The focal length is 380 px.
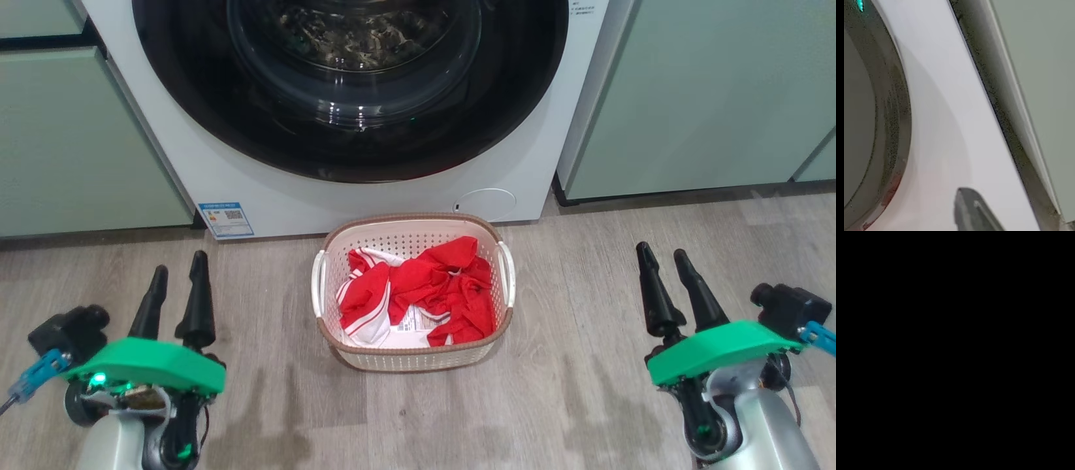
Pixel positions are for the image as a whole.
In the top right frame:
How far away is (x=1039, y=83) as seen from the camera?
48.0cm

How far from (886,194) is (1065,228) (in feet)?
1.260

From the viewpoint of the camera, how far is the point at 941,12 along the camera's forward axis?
16.09 inches

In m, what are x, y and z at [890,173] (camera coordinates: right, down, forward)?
(-0.082, 0.070, 0.443)

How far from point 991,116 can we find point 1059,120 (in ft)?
0.292

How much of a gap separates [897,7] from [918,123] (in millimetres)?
144

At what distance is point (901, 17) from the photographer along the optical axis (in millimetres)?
403

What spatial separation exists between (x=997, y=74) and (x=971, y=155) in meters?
0.108

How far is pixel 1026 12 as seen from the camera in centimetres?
43.3

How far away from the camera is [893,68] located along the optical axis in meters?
0.378

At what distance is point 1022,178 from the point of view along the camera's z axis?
0.664 meters

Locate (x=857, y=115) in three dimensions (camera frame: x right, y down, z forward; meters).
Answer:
(-0.114, 0.001, 0.415)

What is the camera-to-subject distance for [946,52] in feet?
1.418

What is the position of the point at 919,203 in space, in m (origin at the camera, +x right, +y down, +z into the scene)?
(-0.058, 0.129, 0.542)

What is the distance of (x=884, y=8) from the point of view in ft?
1.294

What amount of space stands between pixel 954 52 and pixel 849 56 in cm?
11.9

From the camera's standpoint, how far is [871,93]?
39.6cm

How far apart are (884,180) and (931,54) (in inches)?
6.29
